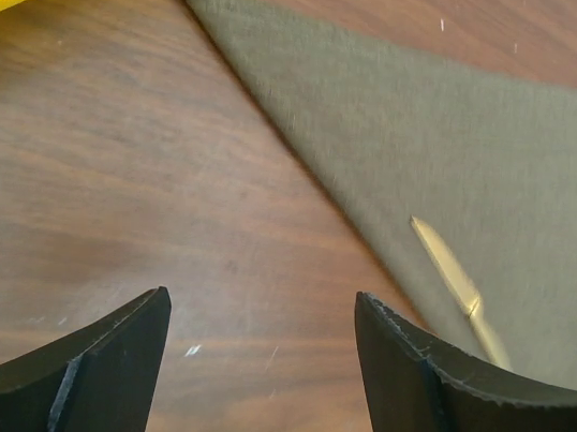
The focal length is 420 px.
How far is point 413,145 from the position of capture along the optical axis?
30.6 cm

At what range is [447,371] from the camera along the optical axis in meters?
0.080

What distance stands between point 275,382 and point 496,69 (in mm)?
296

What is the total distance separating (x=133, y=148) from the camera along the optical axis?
216 mm

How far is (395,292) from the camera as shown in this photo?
315mm

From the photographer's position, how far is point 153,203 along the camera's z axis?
22.3 cm

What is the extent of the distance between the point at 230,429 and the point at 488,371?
221 mm

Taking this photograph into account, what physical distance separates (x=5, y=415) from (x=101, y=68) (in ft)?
0.605

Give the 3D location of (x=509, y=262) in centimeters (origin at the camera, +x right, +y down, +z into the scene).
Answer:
(20.1, 4.2, 37.7)

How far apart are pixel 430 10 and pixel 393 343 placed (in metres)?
0.278

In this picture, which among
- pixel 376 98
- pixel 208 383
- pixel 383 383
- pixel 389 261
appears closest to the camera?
pixel 383 383

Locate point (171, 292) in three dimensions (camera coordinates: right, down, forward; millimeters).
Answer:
(-66, 43, 232)

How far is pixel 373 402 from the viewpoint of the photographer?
119mm

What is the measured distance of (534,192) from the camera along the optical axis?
382 millimetres

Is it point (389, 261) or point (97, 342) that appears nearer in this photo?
point (97, 342)

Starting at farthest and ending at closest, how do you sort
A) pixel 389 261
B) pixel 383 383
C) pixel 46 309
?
pixel 389 261
pixel 46 309
pixel 383 383

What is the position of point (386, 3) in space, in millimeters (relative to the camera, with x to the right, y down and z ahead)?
(65, -141, 282)

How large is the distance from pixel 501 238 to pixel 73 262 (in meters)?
0.336

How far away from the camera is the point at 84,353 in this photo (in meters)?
0.087

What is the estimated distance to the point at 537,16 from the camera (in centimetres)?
35.8

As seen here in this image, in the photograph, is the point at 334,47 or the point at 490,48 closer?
the point at 334,47
